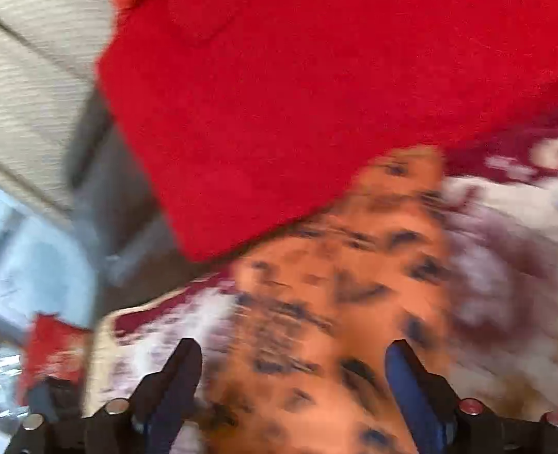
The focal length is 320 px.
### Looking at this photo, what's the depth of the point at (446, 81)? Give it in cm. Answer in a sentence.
The z-distance from the camera to the point at (446, 81) is 22.8 centimetres.

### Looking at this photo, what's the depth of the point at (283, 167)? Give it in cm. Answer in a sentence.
The z-distance from the camera to the point at (283, 167) is 33.8 centimetres.

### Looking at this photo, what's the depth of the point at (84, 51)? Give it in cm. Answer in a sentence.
The z-distance from the camera to the point at (84, 51) is 58.6 centimetres.

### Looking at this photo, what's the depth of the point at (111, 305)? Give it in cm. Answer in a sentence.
The z-distance from the camera to the point at (111, 305) is 71.7 centimetres.

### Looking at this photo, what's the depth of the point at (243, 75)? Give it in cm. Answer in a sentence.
The z-distance from the camera to the point at (243, 75) is 31.6 centimetres.

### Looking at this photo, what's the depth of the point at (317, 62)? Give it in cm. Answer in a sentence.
The z-distance from the camera to the point at (317, 62) is 27.7 centimetres.

